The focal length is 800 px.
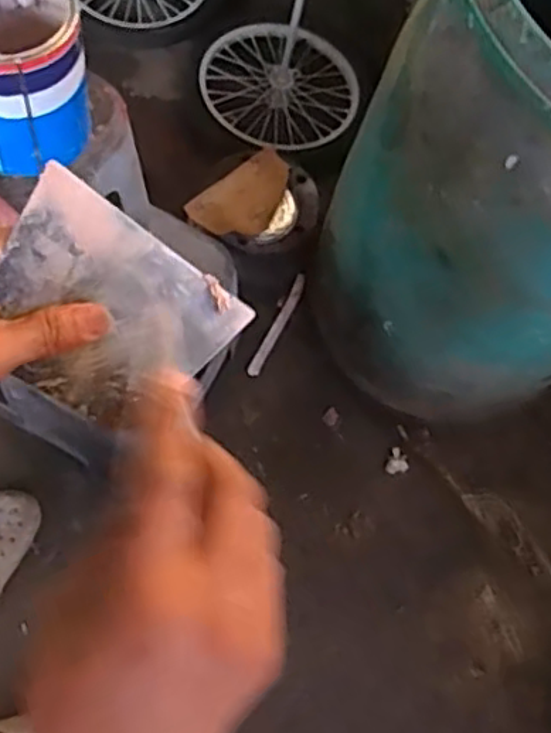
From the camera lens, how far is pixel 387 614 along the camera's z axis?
146.8 cm

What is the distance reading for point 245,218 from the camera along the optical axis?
1583mm

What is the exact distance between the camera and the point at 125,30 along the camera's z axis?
180.7 centimetres

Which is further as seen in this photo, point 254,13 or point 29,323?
point 254,13

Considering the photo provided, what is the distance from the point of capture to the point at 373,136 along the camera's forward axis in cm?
117.5

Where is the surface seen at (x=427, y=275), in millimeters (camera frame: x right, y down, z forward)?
(221, -138, 1190)

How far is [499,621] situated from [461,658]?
11.6 cm

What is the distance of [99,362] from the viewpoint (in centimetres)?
42.1

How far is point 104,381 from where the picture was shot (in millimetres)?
426

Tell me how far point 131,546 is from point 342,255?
3.758 feet

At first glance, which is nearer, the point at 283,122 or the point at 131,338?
the point at 131,338

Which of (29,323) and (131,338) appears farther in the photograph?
(131,338)

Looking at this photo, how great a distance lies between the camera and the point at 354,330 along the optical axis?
1457 mm

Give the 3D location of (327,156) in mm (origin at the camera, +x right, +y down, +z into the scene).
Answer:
(113, -477, 1785)

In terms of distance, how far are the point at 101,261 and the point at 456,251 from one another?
776 mm

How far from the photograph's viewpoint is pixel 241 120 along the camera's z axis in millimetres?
1799

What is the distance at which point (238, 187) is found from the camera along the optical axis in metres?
1.597

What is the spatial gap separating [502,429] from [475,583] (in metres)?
0.363

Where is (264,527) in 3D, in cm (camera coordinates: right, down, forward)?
(-0.6, 6.7, 33.7)

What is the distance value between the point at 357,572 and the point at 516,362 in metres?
0.481

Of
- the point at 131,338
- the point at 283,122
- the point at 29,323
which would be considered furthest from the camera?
the point at 283,122

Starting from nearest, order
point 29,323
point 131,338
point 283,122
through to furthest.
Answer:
1. point 29,323
2. point 131,338
3. point 283,122

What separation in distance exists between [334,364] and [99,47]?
0.930 meters
